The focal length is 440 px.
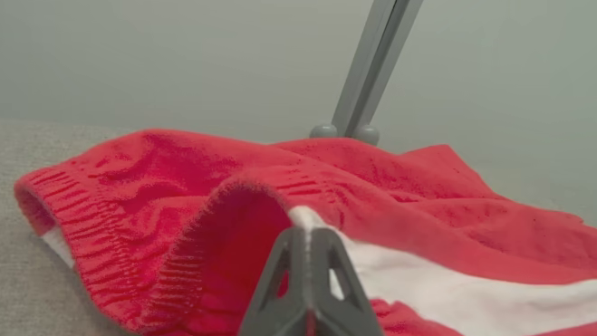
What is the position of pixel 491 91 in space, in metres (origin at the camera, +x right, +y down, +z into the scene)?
(0.295, -0.116, 0.682)

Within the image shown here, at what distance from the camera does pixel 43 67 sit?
0.505m

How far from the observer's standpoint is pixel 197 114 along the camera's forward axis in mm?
582

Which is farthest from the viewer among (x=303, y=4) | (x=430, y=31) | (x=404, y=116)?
(x=404, y=116)

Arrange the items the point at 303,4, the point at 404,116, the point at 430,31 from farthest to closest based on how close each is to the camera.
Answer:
the point at 404,116
the point at 430,31
the point at 303,4

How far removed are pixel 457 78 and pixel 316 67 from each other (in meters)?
0.218

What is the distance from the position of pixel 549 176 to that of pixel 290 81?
55.5 centimetres

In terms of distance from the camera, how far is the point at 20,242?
0.583 feet

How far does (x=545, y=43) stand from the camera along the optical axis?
2.135 feet

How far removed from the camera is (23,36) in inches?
19.00

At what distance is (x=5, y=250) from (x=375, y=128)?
1.844 feet

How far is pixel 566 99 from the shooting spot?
0.723m

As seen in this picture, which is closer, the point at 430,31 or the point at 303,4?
the point at 303,4

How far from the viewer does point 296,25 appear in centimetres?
54.9

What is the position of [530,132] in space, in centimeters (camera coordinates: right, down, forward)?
(39.5, -6.0, 75.0)

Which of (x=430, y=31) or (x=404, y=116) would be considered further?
(x=404, y=116)

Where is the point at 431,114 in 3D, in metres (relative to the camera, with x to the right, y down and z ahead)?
(0.204, -0.081, 0.684)

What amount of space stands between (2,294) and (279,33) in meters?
0.450

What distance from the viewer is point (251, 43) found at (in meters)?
0.546

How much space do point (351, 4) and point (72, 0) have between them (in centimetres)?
30.4

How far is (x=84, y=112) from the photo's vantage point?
1.785 ft

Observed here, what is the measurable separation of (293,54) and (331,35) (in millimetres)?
51

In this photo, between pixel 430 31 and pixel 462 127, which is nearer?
pixel 430 31
